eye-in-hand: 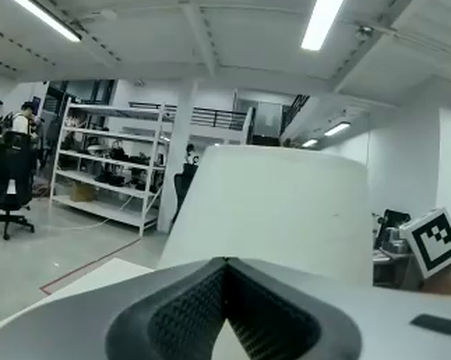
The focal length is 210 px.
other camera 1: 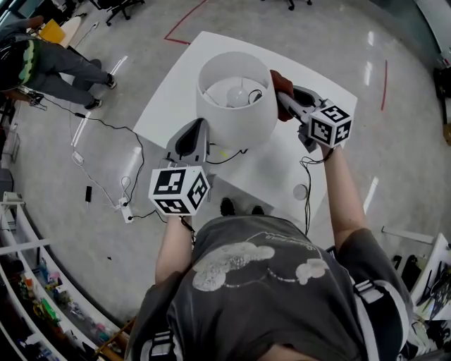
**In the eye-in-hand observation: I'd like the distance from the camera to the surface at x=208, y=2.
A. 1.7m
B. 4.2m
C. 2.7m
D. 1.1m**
A. 1.7m

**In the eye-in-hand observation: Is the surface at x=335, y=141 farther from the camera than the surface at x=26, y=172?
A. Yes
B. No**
A. Yes

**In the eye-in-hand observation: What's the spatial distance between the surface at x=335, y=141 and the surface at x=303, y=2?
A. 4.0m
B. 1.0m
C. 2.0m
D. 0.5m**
A. 4.0m

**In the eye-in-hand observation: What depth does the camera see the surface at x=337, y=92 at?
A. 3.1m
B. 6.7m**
A. 3.1m

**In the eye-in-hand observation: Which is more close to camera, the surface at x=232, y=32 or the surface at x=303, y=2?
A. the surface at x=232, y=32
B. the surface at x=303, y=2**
B. the surface at x=303, y=2

